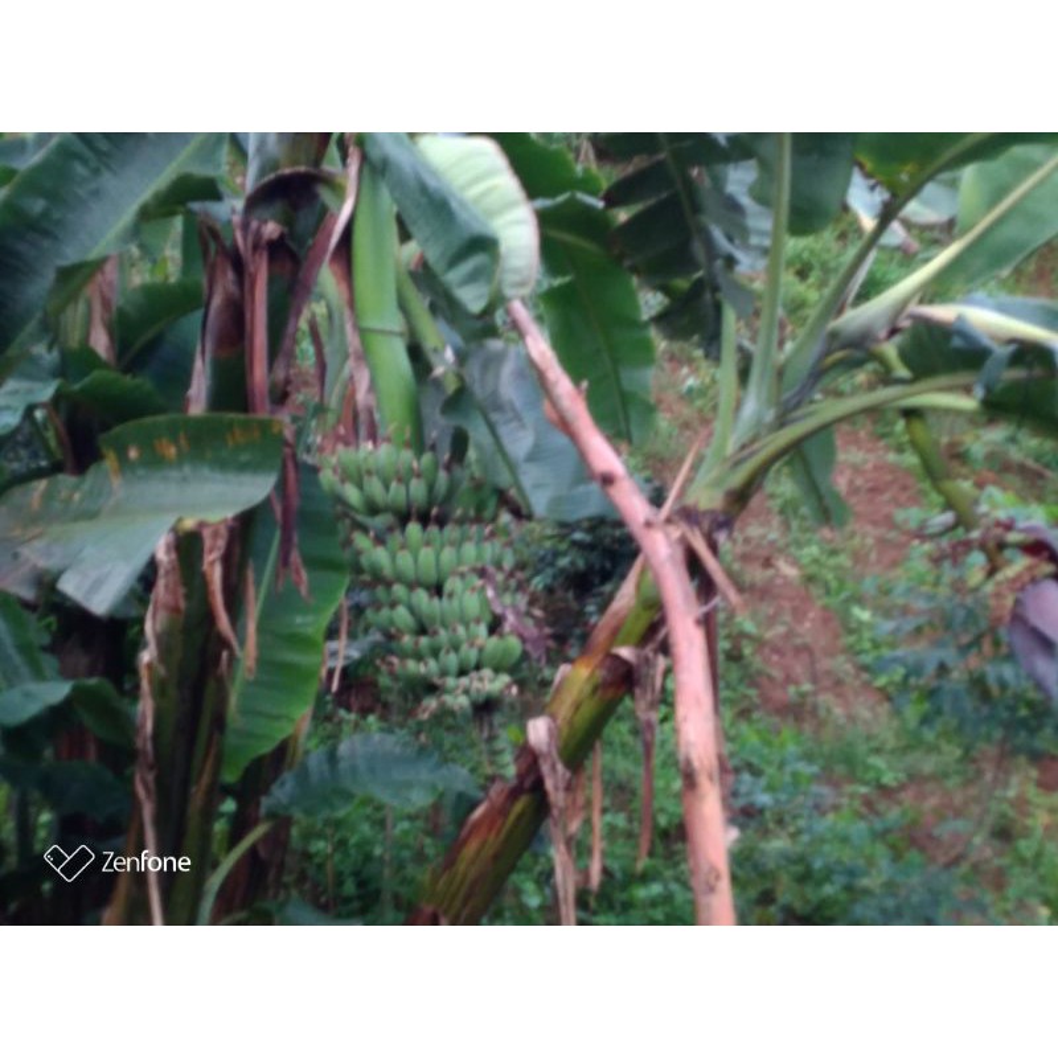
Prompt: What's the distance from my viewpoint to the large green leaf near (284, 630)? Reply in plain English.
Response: Close to 4.0 meters.

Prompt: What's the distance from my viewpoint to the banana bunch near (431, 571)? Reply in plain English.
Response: Close to 3.4 meters.

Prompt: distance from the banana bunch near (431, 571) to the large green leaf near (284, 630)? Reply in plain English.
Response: It comes to 0.7 meters.

